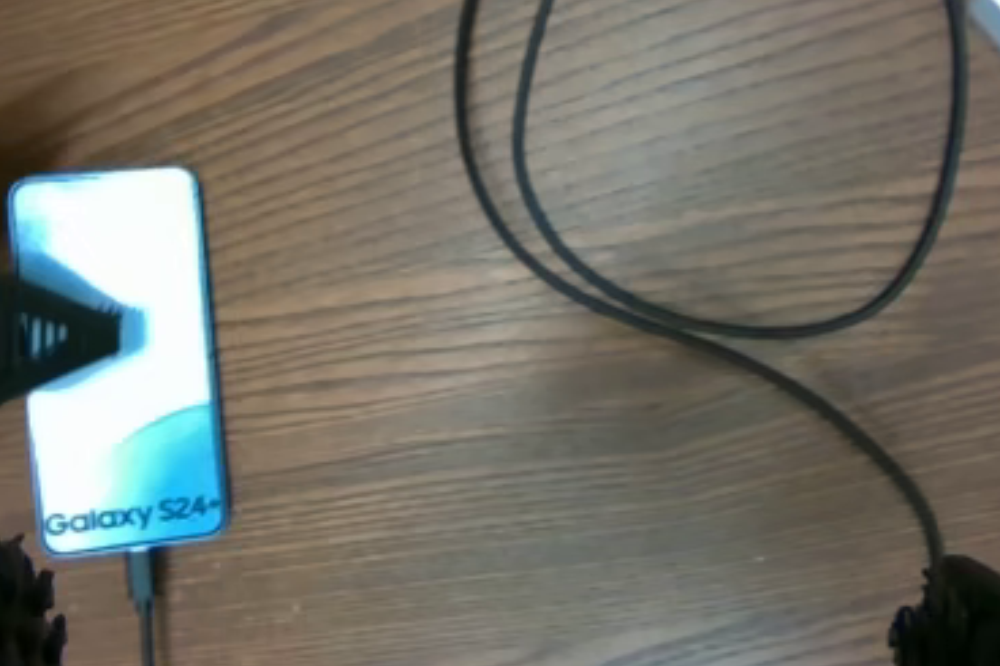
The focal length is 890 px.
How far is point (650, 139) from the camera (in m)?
0.356
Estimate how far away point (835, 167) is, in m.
0.346
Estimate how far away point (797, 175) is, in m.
0.348
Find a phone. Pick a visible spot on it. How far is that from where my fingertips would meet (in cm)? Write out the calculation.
Where the fingertips would meet: at (492, 600), depth ≈ 9.5 cm
Phone: at (126, 428), depth ≈ 38.1 cm
Forward = object depth - fingertip depth = 38.1 - 9.5 = 28.6 cm
Right of the fingertips ≈ -15.9 cm
Down from the fingertips ≈ 3.1 cm
Straight-line distance = √(forward² + right² + down²) = √(28.6² + (-15.9)² + 3.1²) = 32.9 cm
